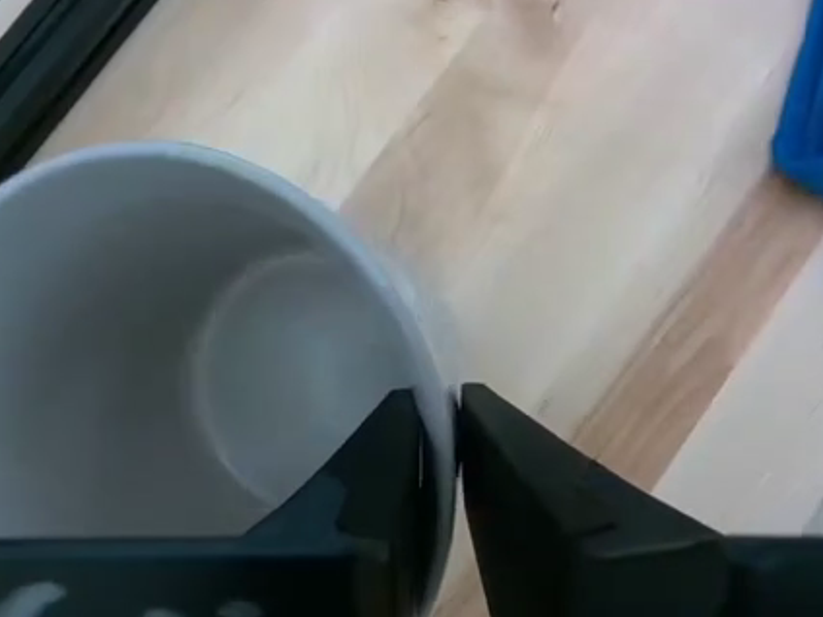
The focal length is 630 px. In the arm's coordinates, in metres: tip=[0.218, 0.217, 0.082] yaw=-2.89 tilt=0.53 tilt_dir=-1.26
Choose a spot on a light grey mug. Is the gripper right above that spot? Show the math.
Light grey mug: pixel (162, 330)
Going straight down, the gripper lands at: (421, 416)
Error right in the picture ~ -0.074 m
Error up in the picture ~ 0.024 m
Picture right, in the arm's axes = (cos(yaw), sin(yaw)) = (cos(-2.89), sin(-2.89)) = (-0.969, -0.249)
Picture up, in the arm's axes = (-sin(yaw), cos(yaw)) = (0.249, -0.969)
Move = error right * picture right + error up * picture up = -0.074 * (-0.969, -0.249) + 0.024 * (0.249, -0.969) = (0.078, -0.005) m
Target = tip + move = (0.218, 0.217) + (0.078, -0.005) = (0.296, 0.212) m
Length of the move = sqrt(0.078**2 + (-0.005)**2) = 0.078 m
Lined up (within 0.02 m)? 0.078 >= 0.02, so no
